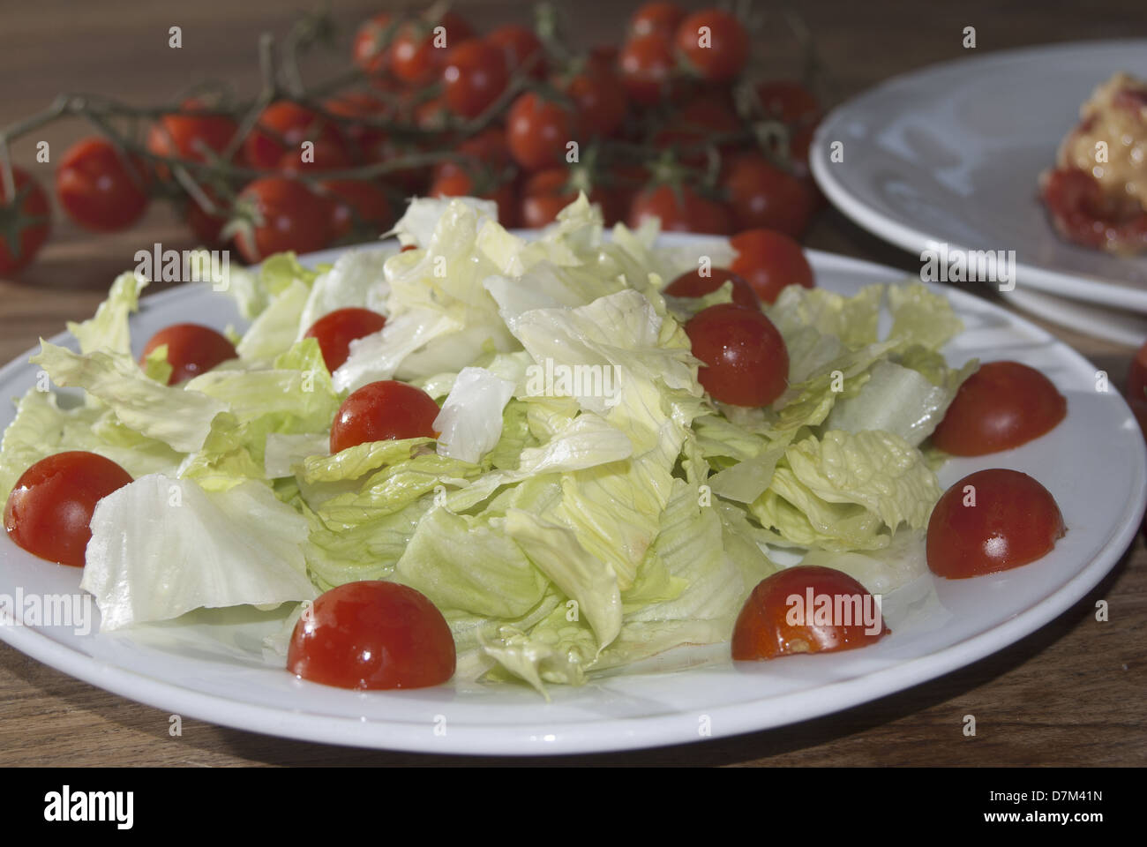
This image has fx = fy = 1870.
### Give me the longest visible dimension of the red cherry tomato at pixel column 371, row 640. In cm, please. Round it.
3 centimeters

